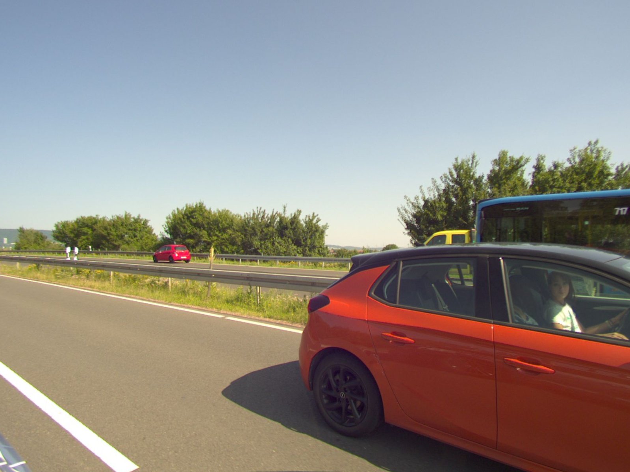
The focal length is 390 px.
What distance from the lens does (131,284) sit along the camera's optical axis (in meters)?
12.4

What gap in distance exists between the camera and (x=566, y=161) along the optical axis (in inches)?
916

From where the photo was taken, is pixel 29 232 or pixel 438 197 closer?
pixel 438 197

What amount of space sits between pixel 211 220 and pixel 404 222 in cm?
2123

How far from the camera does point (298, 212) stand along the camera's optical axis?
36156mm

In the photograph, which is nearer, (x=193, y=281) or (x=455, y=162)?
(x=193, y=281)

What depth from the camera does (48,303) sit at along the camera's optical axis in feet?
31.3

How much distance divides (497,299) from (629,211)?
9.00 m

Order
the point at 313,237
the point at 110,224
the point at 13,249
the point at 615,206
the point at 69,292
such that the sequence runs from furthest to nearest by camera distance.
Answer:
the point at 13,249, the point at 110,224, the point at 313,237, the point at 69,292, the point at 615,206

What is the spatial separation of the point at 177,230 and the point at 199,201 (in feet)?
12.6

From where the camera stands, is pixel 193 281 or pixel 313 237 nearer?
pixel 193 281

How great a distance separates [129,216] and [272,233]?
28167 millimetres

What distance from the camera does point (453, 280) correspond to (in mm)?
3830

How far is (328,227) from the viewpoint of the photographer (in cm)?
3521

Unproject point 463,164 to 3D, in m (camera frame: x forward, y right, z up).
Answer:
(24.74, 9.14, 4.30)

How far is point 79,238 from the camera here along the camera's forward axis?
189 ft

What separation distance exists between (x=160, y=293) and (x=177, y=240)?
3054cm

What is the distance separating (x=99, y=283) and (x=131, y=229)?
42.4m

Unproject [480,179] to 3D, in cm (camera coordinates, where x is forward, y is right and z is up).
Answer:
(2449, 1010, 338)

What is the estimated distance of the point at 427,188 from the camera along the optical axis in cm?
2537

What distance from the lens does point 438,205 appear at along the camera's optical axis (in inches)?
984

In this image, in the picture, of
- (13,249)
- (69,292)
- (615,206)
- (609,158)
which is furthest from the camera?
(13,249)

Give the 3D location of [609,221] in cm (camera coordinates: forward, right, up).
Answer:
(1007, 727, 35)
